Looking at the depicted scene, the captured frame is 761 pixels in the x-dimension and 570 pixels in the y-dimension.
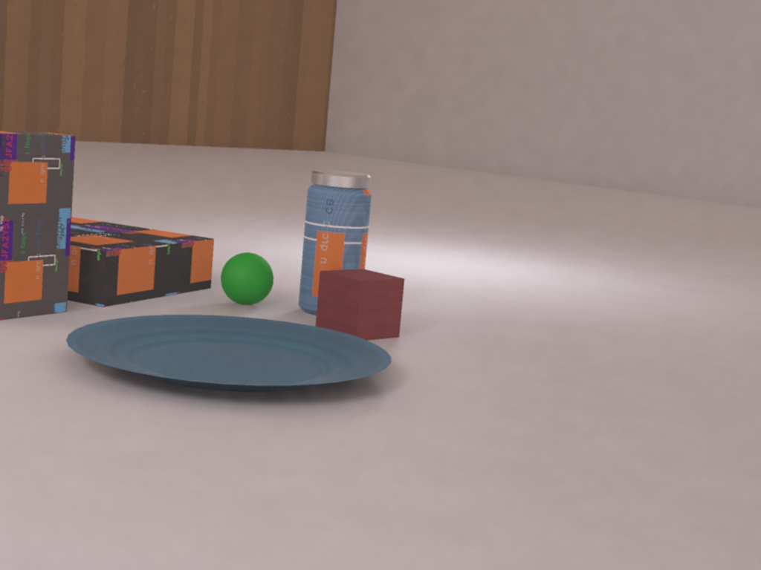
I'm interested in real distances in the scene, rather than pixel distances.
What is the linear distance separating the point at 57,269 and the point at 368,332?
0.30 metres

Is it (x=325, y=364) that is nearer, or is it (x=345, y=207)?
(x=325, y=364)

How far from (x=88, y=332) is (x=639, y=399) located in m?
0.47

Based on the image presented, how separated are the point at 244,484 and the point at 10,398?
231 mm

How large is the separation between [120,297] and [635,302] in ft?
2.26

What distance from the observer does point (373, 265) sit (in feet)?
5.55

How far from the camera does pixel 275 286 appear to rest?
1.43 meters

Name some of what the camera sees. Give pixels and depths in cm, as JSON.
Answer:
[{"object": "jar", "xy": [334, 228], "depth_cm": 123.9}, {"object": "cube", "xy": [360, 303], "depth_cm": 113.9}]

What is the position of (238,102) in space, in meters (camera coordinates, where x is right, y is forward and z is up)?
(-0.567, 4.790, 0.731)

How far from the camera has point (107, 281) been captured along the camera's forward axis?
1.20 m

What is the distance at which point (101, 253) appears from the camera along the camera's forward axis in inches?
47.08

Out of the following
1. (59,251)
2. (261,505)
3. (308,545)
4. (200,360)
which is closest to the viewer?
(308,545)

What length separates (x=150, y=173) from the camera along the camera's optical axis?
3.05 m

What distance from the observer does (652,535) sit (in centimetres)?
67.4

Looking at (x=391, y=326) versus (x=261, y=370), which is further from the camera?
(x=391, y=326)

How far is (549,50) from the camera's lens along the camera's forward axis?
441.5 cm

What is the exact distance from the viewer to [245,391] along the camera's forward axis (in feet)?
2.99

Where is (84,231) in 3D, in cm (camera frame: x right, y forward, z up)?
(-32.8, 132.5, 6.0)
